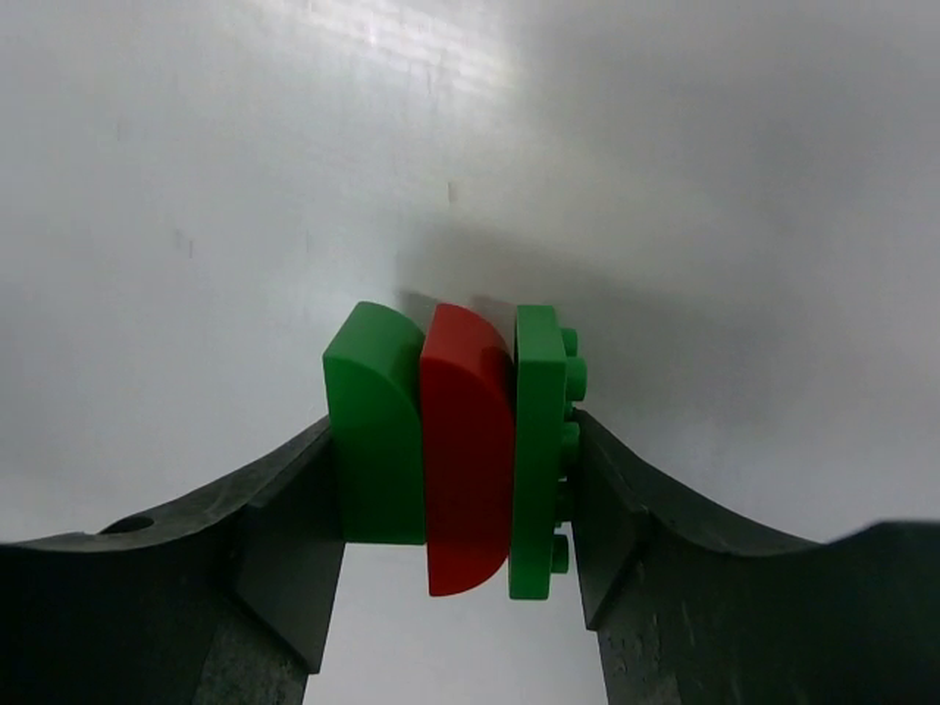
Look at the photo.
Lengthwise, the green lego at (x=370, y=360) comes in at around 5.5 cm.
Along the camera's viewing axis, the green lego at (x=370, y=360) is 11.5 cm out.
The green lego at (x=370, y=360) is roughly 1.9 cm across.
